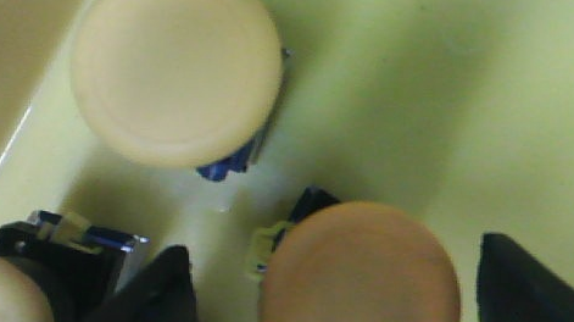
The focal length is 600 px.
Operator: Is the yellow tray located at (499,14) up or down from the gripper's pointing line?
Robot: up
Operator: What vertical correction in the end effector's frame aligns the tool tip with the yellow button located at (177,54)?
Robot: up by 4.4 centimeters
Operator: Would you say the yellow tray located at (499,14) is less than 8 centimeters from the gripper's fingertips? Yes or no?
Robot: no
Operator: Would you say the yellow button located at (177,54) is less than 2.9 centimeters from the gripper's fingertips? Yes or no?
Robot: no
